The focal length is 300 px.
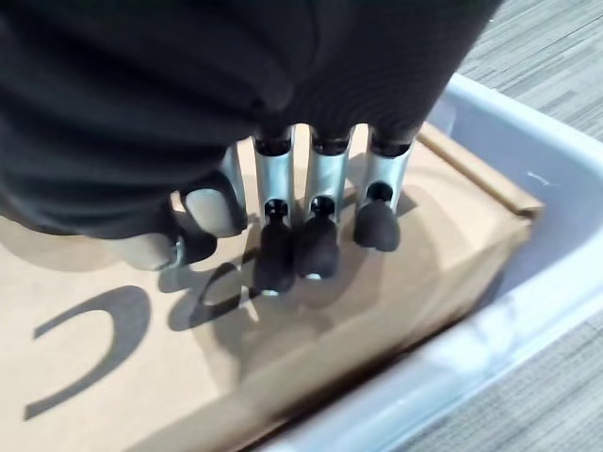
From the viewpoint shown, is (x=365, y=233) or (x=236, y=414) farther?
(x=236, y=414)

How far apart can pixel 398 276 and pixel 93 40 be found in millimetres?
127

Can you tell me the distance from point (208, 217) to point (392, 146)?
6.5 centimetres

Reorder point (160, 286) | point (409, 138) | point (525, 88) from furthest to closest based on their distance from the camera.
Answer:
1. point (525, 88)
2. point (160, 286)
3. point (409, 138)

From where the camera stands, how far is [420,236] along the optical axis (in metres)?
0.14

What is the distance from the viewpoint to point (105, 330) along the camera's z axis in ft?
0.45

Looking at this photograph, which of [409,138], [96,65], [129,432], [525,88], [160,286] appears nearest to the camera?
[96,65]

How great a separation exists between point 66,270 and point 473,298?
0.21 meters

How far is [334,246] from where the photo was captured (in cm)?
10.0

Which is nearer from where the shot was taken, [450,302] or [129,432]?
[129,432]

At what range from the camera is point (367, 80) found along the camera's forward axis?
68mm

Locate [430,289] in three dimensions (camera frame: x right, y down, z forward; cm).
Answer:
(6.6, 2.2, 13.5)

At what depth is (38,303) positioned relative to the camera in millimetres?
145

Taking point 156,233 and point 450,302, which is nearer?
point 156,233

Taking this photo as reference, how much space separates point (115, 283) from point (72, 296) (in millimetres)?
21

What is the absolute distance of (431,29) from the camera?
0.06 m

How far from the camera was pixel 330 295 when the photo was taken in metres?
0.13

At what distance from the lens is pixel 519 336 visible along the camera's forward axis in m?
0.14

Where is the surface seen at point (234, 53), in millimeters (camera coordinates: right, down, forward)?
(-9, -34, 54)

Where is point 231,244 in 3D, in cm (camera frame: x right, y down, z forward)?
(-2.7, 0.2, 14.6)

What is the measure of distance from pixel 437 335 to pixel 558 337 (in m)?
0.06

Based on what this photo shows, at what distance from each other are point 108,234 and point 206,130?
3.6cm

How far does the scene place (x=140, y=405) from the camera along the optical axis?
0.12 m
